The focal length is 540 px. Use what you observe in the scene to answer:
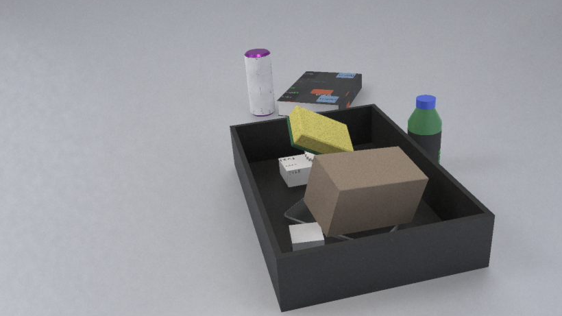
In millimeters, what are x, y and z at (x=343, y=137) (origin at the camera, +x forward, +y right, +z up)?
(841, 98, 32)

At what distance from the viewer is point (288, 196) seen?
2.719ft

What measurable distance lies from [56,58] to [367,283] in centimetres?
139.9

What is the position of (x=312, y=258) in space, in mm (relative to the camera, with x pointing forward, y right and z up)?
(586, 34, -110)

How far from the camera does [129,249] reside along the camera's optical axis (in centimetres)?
74.1

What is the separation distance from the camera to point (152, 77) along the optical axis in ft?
4.704

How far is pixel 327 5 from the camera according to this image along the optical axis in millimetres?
2106

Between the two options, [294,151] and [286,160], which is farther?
[294,151]

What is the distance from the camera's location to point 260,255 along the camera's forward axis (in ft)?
2.319

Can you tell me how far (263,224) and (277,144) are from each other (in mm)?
311

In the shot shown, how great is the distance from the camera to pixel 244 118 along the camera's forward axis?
1128 millimetres

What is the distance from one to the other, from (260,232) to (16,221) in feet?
1.329

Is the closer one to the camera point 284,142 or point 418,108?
point 418,108

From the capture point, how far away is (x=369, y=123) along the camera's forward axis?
3.139ft

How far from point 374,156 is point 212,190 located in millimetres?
295

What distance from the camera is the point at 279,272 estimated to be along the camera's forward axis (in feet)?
1.917

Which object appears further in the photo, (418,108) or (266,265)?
(418,108)
